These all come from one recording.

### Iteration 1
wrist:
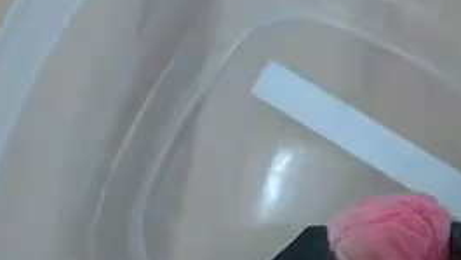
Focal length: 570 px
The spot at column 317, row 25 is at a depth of 179 mm.

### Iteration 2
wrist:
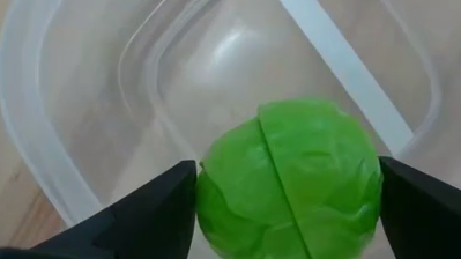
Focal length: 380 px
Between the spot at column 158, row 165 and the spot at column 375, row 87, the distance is 99 mm.

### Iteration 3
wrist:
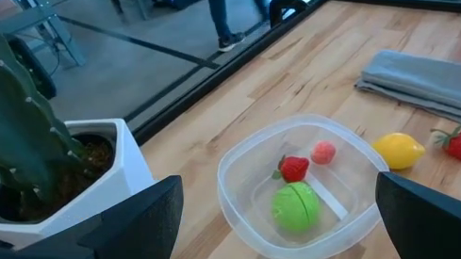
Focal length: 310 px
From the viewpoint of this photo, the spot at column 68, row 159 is 272 mm away.

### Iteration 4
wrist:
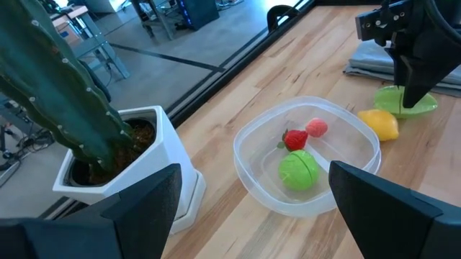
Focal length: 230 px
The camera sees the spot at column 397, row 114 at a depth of 337 mm.

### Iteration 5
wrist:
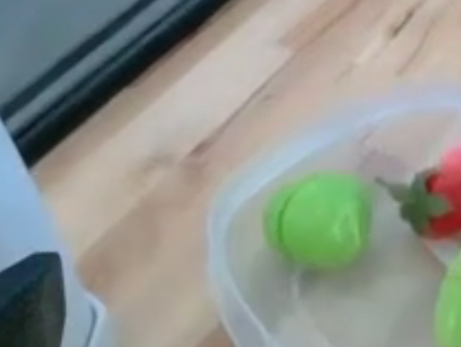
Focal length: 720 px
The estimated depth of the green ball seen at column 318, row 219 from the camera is 341 mm.
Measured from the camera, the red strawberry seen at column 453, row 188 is 351 mm away.
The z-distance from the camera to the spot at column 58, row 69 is 2349 mm.

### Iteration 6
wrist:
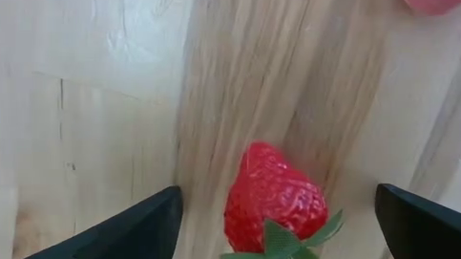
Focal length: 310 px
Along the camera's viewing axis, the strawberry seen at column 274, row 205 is 83 mm out.
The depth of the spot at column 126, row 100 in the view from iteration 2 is 165 mm.
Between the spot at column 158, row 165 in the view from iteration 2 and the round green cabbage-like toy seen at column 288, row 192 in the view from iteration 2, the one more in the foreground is the round green cabbage-like toy seen at column 288, row 192 in the view from iteration 2.
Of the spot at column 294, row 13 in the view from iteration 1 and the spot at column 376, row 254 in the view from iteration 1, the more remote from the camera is the spot at column 294, row 13 in the view from iteration 1.
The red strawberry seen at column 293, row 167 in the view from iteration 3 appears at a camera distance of 360 mm.
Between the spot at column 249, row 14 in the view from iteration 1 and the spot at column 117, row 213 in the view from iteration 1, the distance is 77 mm.
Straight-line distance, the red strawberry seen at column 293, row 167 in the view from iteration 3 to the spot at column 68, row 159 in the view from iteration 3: 234 mm.
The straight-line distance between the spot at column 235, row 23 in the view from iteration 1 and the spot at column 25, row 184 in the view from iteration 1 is 88 mm.
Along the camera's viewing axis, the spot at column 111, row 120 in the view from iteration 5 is 509 mm out.
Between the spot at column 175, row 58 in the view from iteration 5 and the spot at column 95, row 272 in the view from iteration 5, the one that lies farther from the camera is the spot at column 175, row 58 in the view from iteration 5.
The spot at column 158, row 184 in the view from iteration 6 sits 107 mm from the camera.
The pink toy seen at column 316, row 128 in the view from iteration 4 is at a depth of 358 mm.
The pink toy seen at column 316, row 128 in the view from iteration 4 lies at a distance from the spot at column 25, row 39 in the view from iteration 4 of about 345 mm.
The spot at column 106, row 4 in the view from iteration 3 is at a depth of 4471 mm.
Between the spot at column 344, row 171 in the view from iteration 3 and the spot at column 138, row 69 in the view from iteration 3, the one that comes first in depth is the spot at column 344, row 171 in the view from iteration 3.
